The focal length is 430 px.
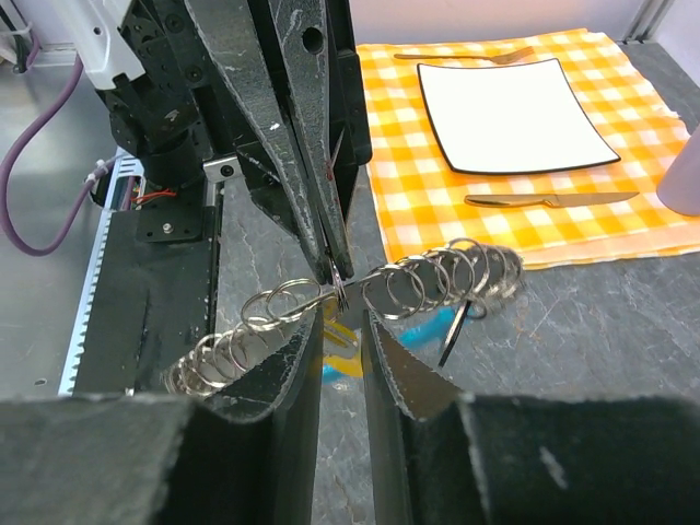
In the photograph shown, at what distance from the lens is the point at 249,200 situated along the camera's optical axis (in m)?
0.50

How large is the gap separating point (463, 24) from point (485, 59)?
0.10 meters

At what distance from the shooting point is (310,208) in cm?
14.2

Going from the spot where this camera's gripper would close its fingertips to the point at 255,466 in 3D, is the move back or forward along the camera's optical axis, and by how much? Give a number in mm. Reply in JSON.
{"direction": "back", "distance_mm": 100}

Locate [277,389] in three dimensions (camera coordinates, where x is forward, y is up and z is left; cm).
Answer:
(8.4, -2.5, 1.4)

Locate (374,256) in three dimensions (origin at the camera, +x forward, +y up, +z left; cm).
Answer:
(46.4, 0.8, -2.9)

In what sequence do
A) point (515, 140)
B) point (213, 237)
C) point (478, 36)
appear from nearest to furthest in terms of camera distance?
point (213, 237)
point (515, 140)
point (478, 36)

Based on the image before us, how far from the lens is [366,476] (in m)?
0.35

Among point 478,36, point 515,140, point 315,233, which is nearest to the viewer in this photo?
point 315,233

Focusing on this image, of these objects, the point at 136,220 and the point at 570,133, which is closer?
the point at 136,220

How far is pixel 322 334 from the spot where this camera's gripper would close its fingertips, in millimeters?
18

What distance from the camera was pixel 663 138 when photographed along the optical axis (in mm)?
566

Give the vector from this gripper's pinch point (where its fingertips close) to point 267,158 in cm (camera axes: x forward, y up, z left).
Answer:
(3.0, 6.5, 3.2)

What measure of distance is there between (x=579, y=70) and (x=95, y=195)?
70.7 centimetres

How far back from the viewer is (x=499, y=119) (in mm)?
565

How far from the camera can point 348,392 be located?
0.39m

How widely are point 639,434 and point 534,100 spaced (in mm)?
651

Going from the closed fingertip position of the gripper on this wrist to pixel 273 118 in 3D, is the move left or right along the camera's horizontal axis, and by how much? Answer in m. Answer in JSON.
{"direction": "left", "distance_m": 0.023}

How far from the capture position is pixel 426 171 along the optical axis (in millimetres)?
525

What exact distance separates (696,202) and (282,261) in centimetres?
47.0

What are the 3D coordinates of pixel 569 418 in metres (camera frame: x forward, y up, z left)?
(0.033, -0.012, -0.017)

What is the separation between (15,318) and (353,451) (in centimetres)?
35.3

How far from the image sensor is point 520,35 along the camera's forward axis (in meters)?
0.74

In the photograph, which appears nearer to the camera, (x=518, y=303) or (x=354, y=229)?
(x=518, y=303)

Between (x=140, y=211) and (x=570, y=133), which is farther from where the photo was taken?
(x=570, y=133)

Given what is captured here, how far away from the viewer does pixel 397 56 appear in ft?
2.17

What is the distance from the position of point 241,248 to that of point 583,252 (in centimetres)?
37.4
